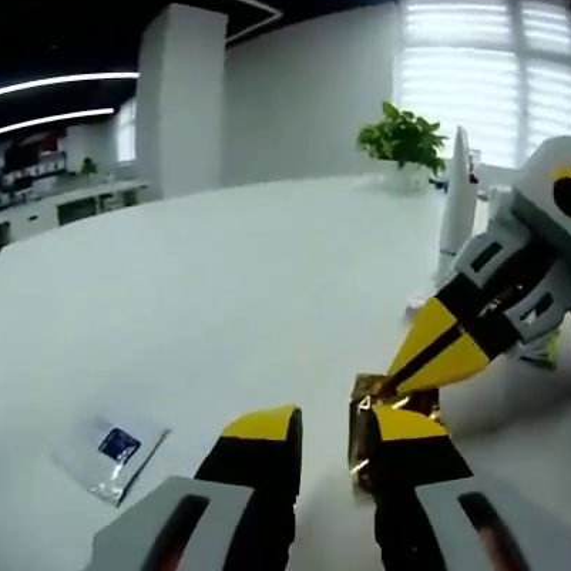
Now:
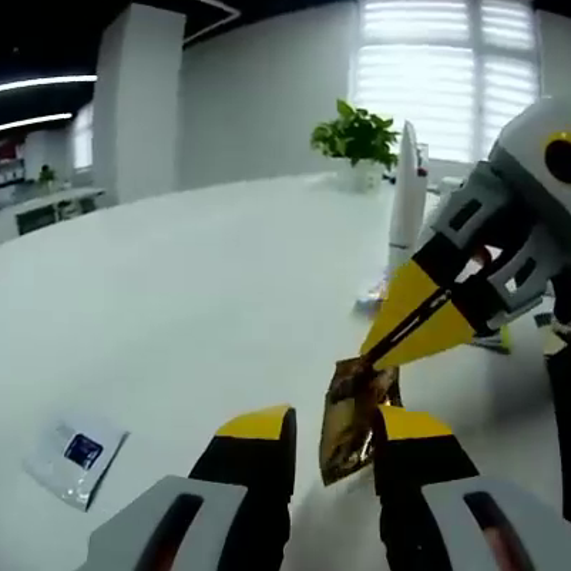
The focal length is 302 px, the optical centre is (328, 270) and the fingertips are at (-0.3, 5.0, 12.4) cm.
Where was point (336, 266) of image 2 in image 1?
[385, 272]
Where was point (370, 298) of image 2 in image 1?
[420, 305]
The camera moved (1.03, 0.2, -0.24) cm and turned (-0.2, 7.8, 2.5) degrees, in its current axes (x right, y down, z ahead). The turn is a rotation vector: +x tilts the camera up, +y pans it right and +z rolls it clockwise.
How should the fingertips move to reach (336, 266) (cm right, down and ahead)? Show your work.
Same point in image 1: (385, 272)
Lens distortion: small
Without the rotation = (385, 272) rotated by (0.2, -7.8, -2.5) degrees = (343, 269)
Shift in x = 343 - 336 = 7 px, too small to triangulate
Depth by eye: about 38.7 cm
Right of the camera = (x - centre x) * depth / focal length = (336 - 328) * 38.7 / 302 = 1.0 cm
Down from the camera = (y - centre y) * depth / focal length = (266 - 270) * 38.7 / 302 = -0.5 cm
From the fingertips = (right, down, depth) - fingertips = (1.0, -0.5, 38.7) - (-0.3, 5.0, 12.4) = (1.3, -5.5, 26.3) cm
Between the fingers? no
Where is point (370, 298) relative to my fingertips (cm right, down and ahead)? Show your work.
Same point in image 1: (420, 305)
Lens distortion: small
Without the rotation = (420, 305) rotated by (0.2, -7.8, -2.5) degrees = (378, 300)
Shift in x = 378 - 370 = 8 px, too small to triangulate
Depth by eye: about 29.5 cm
Right of the camera = (x - centre x) * depth / focal length = (370 - 328) * 29.5 / 302 = 4.1 cm
Down from the camera = (y - centre y) * depth / focal length = (298 - 270) * 29.5 / 302 = 2.7 cm
From the fingertips = (right, down, depth) - fingertips = (4.1, 2.7, 29.5) - (-0.3, 5.0, 12.4) = (4.4, -2.3, 17.1) cm
Between the fingers? no
